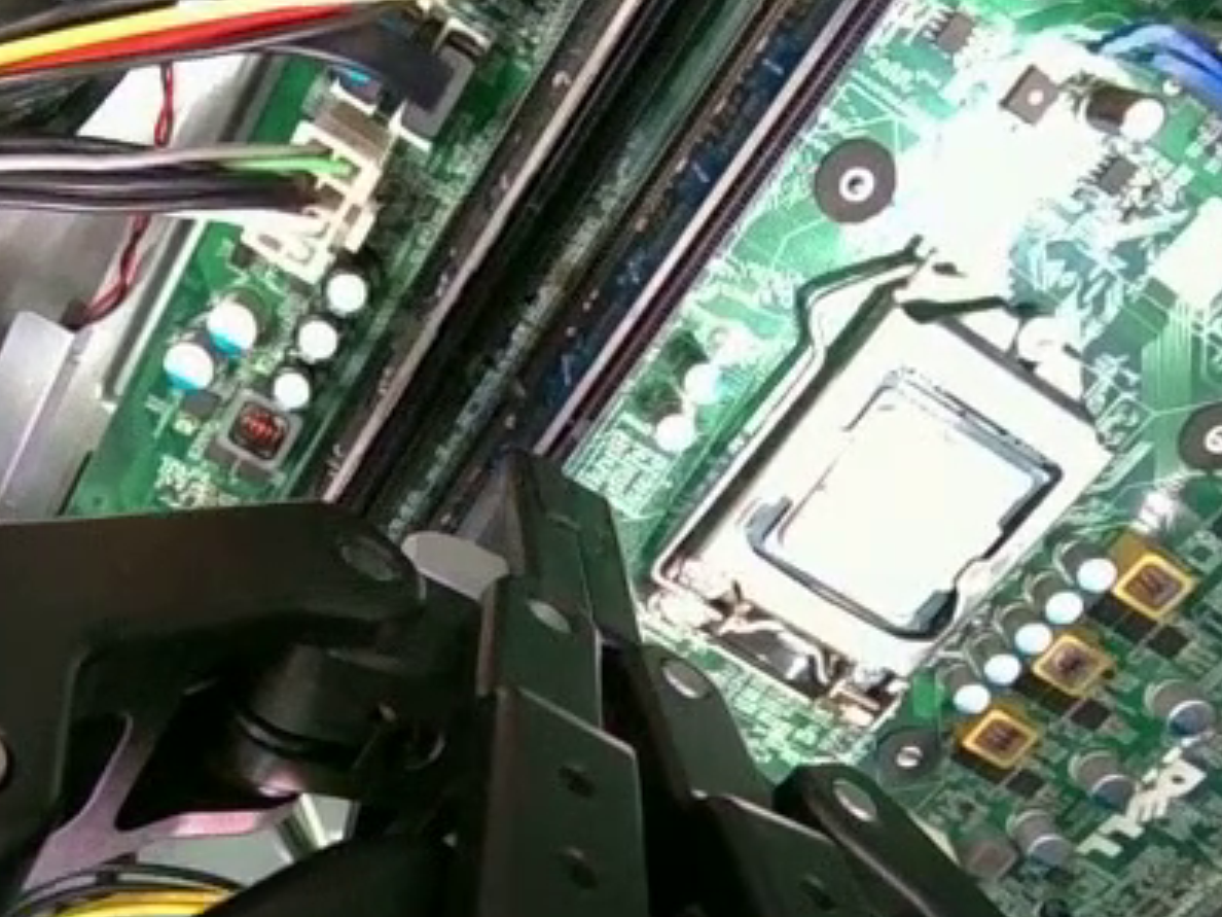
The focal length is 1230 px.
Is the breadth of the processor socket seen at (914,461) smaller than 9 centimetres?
Yep.

